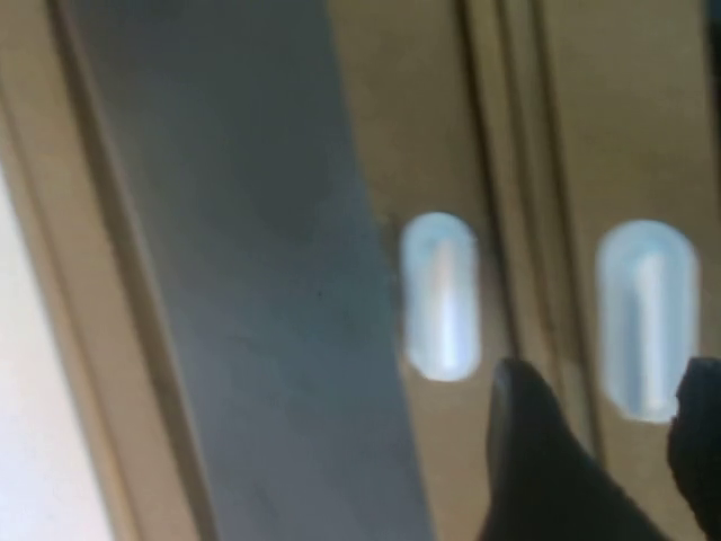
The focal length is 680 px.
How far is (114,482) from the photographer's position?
211 millimetres

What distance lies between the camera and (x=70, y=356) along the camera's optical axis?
8.06 inches

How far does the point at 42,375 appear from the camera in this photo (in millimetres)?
204

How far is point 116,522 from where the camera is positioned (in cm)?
21.5

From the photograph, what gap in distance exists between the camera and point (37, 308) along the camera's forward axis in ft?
0.671

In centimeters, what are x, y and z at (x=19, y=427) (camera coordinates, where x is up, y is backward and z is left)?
(-4.3, -19.6, 9.5)

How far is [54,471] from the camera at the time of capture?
0.667 ft

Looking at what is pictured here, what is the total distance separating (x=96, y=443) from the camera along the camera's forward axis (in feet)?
0.688

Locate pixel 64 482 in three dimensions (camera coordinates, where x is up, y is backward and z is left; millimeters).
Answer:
(-61, -206, 86)

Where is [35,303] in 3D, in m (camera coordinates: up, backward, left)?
(-0.008, -0.204, 0.094)

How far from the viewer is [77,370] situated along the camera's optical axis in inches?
8.08

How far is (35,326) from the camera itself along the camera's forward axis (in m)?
0.204
